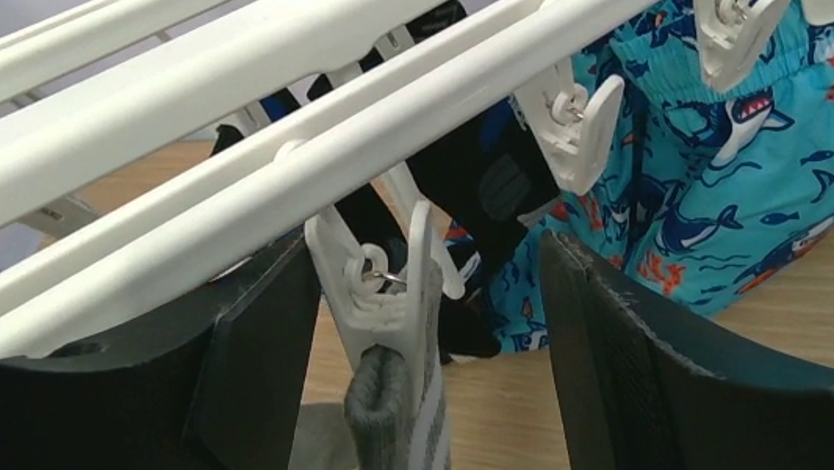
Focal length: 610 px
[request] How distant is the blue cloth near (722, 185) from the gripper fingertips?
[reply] 19.3 cm
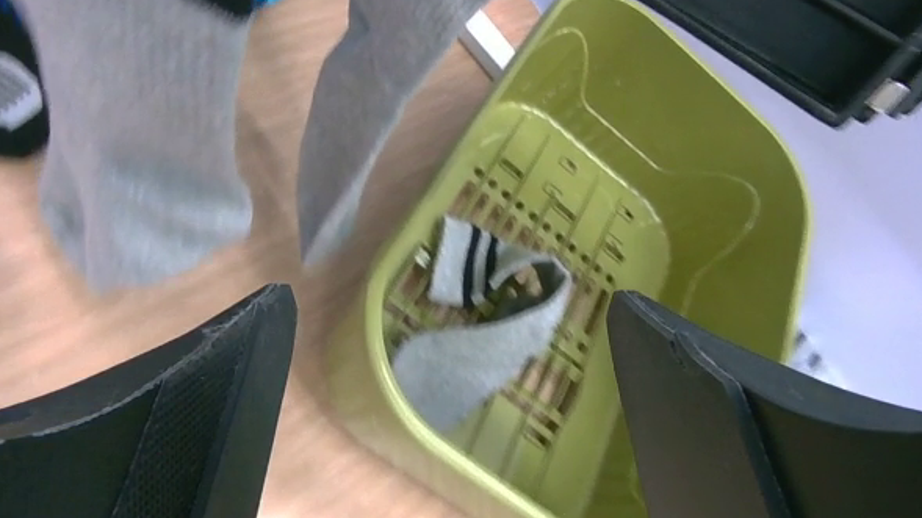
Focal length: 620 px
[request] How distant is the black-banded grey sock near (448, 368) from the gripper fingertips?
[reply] 29.1 cm
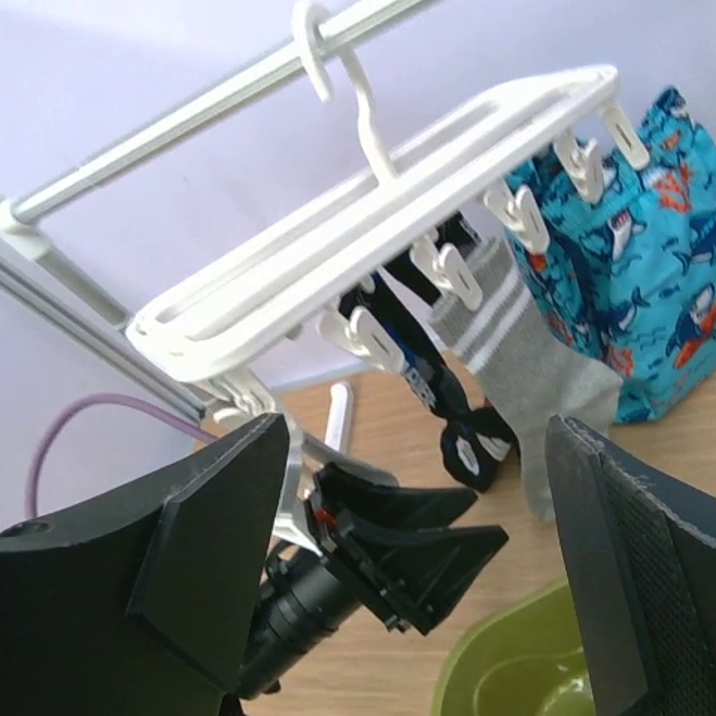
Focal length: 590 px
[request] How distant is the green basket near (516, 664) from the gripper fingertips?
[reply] 38.0 cm
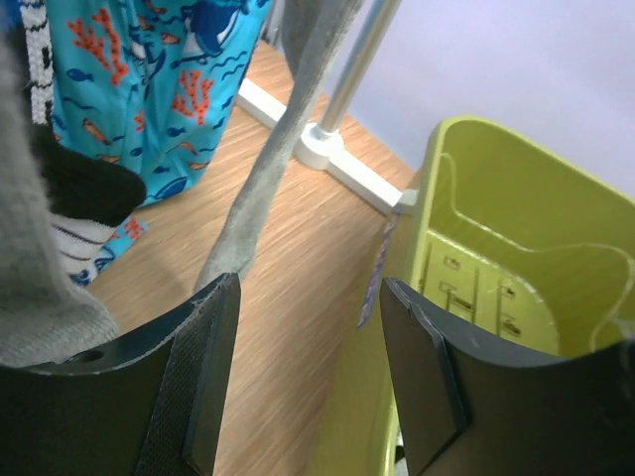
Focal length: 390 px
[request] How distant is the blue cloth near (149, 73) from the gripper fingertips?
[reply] 23.0 cm
